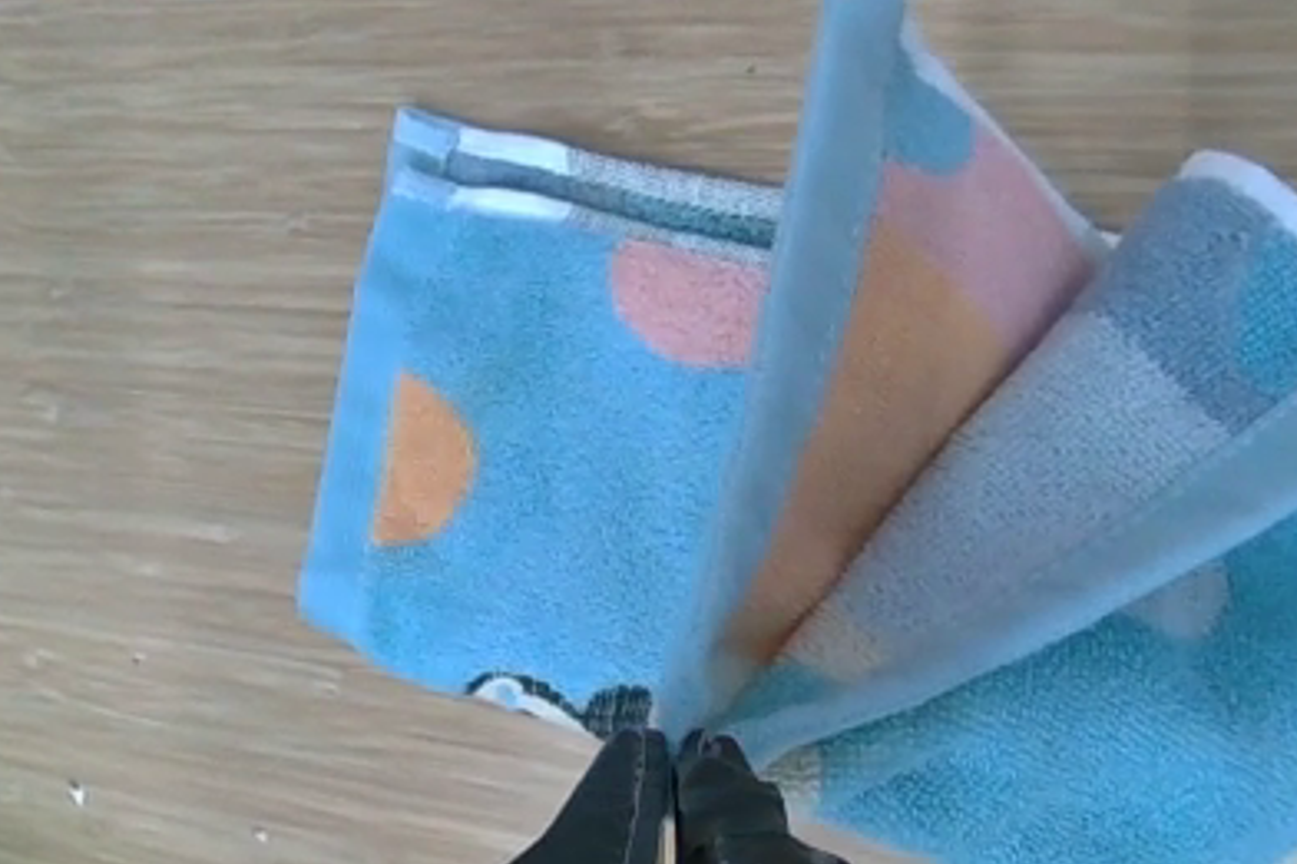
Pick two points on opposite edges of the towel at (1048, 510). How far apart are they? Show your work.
Real size ≈ 13.8 cm
Edge pixels: (924, 850), (1169, 182)
Size in pixels = √((1169 - 924)² + (850 - 182)²) = 712 px
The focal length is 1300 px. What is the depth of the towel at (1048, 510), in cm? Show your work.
Distance from the camera = focal length · real size / size in pixels = 1300 · 13.8 / 712 = 25.2 cm
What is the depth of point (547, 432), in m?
0.293
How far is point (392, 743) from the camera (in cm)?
33.8
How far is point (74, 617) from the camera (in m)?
0.367
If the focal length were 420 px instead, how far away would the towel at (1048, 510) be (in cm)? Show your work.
Distance from the camera = focal length · real size / size in pixels = 420 · 13.8 / 712 = 8.1 cm
